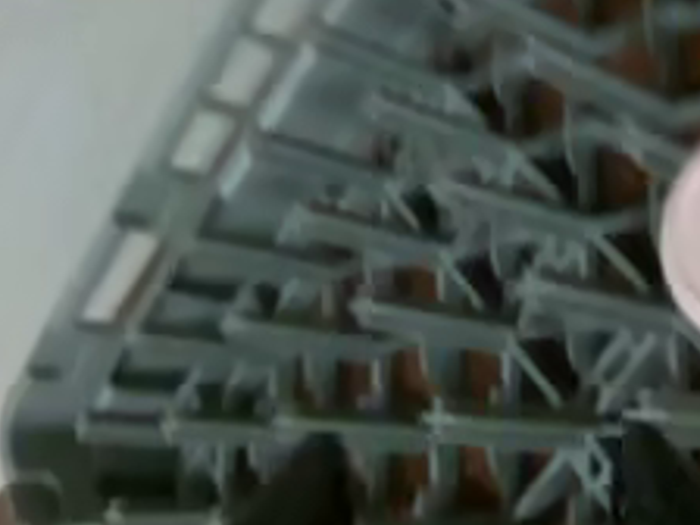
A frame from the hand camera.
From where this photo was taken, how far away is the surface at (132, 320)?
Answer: 53.0 centimeters
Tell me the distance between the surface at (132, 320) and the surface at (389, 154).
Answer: 15.8 centimeters
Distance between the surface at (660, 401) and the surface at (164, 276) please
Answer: 26.9 centimeters
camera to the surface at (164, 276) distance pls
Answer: 51.8 centimeters
